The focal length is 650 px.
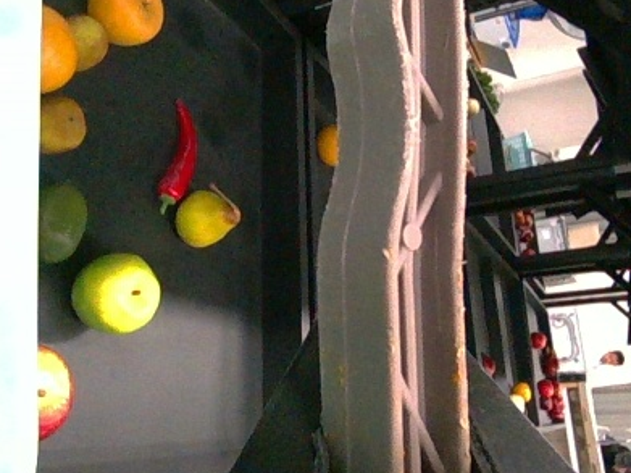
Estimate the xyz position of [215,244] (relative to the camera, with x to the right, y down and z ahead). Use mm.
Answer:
(-135, 10, 872)

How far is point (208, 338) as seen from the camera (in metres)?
0.830

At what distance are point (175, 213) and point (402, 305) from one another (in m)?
0.751

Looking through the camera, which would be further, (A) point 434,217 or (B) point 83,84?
(B) point 83,84

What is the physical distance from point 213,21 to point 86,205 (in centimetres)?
46.2

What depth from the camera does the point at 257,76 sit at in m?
1.061

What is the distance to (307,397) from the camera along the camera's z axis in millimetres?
78

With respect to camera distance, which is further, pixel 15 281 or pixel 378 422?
pixel 15 281

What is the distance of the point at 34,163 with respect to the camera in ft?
0.790

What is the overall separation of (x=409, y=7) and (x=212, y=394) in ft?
2.576

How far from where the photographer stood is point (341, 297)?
0.236 ft

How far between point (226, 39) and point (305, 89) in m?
0.164

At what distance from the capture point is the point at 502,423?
74 millimetres

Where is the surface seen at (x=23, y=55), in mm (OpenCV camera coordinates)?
(-111, -69, 241)

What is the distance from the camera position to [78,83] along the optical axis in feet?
2.185

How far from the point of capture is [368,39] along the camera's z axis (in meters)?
0.076

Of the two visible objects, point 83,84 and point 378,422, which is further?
point 83,84

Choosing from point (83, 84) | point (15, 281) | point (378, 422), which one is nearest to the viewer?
point (378, 422)

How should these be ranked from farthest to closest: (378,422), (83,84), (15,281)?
(83,84)
(15,281)
(378,422)

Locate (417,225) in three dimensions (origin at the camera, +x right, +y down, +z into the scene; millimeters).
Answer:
(12, -1, 74)

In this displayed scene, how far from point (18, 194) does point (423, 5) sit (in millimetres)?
199

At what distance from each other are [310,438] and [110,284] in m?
0.563

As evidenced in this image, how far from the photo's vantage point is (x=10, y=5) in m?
0.240
